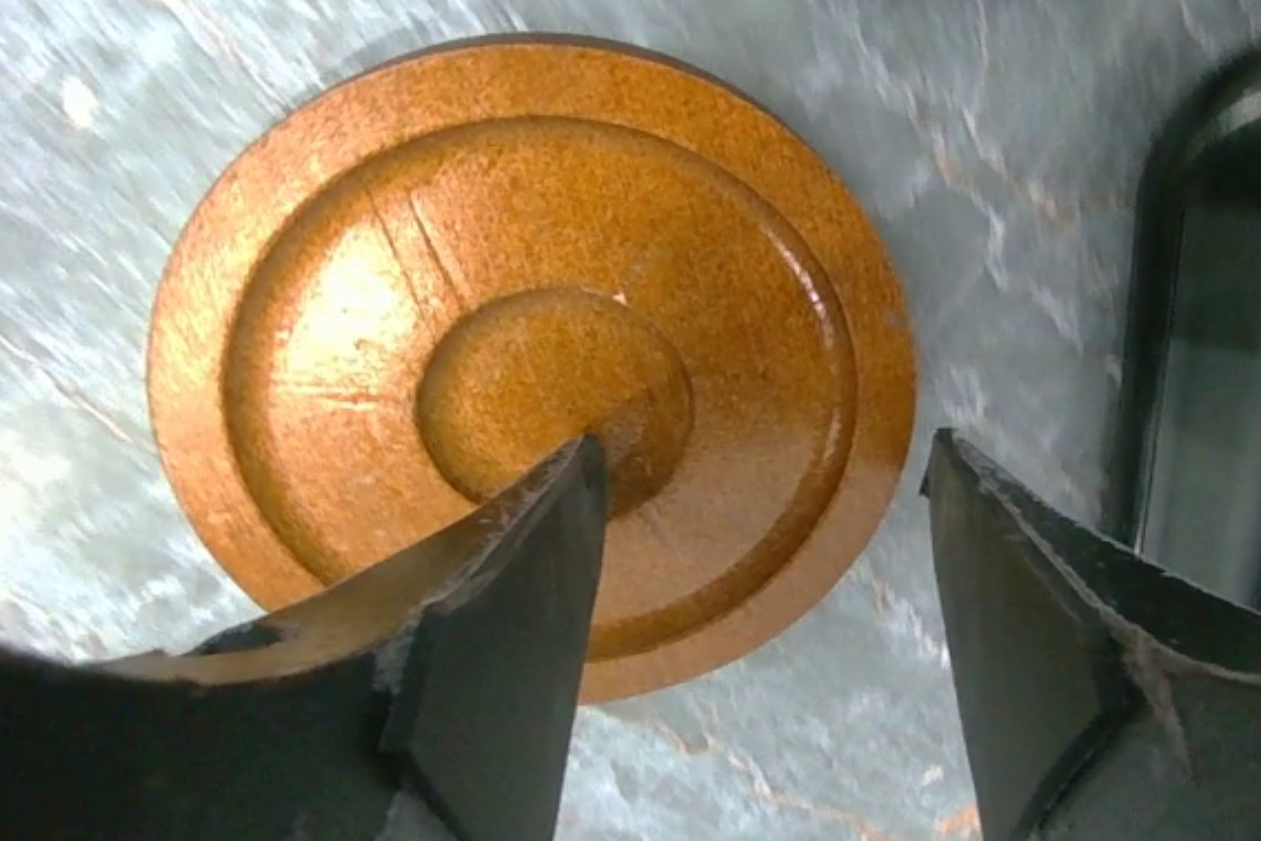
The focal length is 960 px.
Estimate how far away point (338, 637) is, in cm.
7.3
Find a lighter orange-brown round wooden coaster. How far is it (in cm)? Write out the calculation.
Location: (529, 247)
Opposite edges: (179, 248), (903, 461)
Span in the image = √((903 - 179)² + (461 - 248)²) = 755 px
Actual span ≈ 11.1 cm
Distance from the camera = focal length × actual span / span in the image = 960 × 11.1 / 755 = 14.1 cm
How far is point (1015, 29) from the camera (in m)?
0.14
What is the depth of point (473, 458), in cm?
14.9
